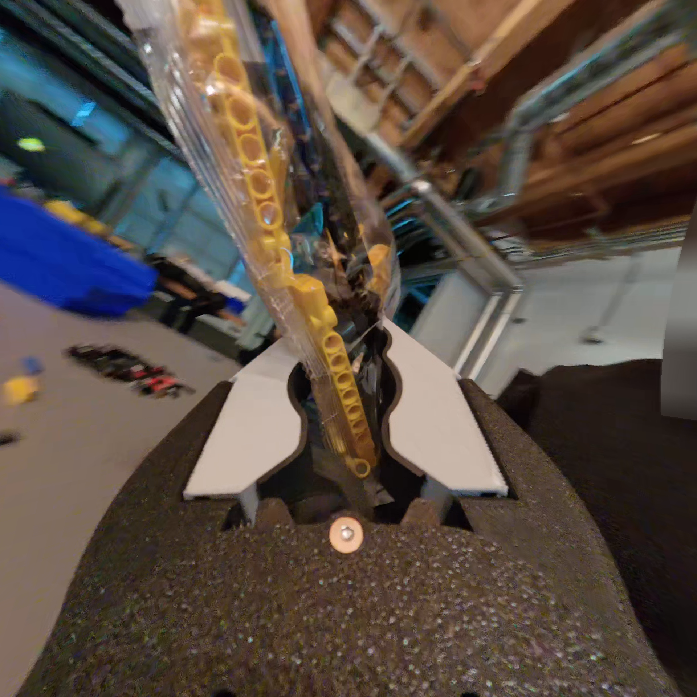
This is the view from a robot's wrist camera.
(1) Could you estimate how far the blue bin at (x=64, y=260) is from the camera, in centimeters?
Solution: around 39.5cm
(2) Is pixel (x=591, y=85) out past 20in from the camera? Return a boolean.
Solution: true
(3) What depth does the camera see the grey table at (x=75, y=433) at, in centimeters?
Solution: around 20.2cm
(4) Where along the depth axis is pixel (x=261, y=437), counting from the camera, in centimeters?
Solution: around 7.4cm
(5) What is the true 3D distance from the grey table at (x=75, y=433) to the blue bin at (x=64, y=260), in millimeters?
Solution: around 327mm
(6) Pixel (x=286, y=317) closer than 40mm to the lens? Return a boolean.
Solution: false
